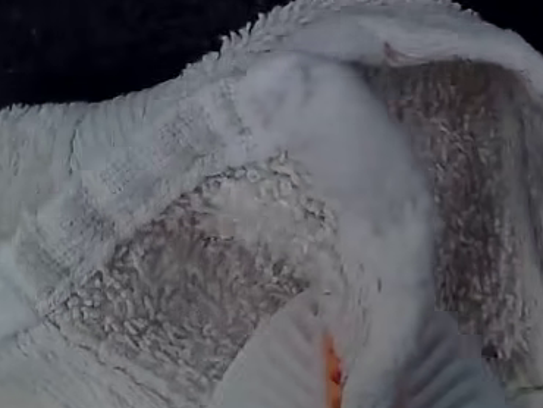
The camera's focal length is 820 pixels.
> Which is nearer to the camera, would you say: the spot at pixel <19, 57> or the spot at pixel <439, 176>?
The spot at pixel <439, 176>.
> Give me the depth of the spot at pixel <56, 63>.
6.0 inches.
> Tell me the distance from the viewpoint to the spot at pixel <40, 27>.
5.9 inches.
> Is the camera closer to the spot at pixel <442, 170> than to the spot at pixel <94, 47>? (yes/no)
Yes.
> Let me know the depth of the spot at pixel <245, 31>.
5.1 inches.
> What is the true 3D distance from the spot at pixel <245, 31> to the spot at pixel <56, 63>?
1.7 inches.
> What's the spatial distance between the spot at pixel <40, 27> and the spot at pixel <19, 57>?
0.4 inches.
